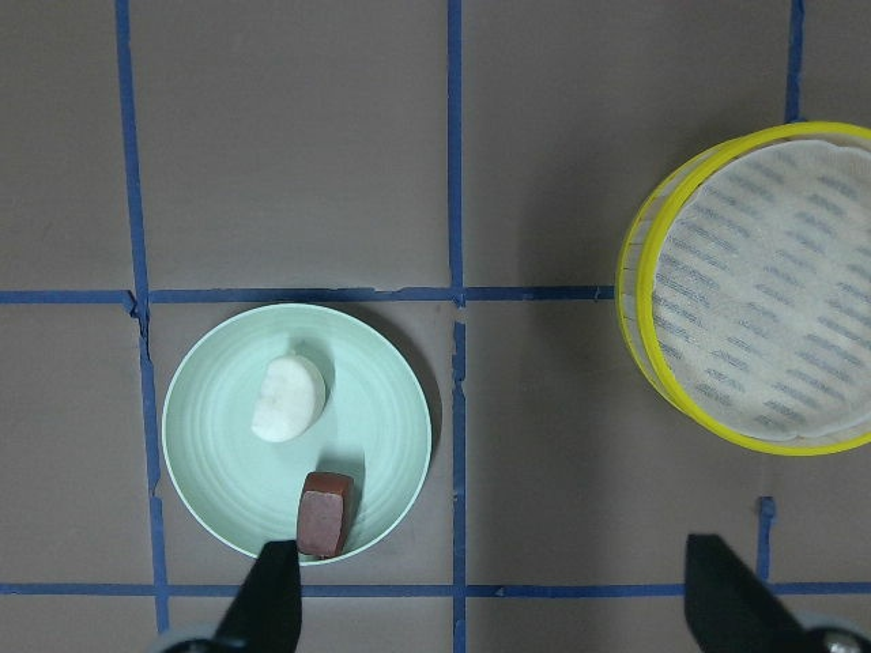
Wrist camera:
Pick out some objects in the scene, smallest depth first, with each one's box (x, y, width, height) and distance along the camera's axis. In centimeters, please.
- white oval object: [252, 355, 73, 87], 44.5 cm
- yellow rimmed round container: [615, 122, 256, 334], 45.1 cm
- brown block: [297, 472, 57, 86], 45.4 cm
- light green plate: [162, 303, 269, 262], 48.7 cm

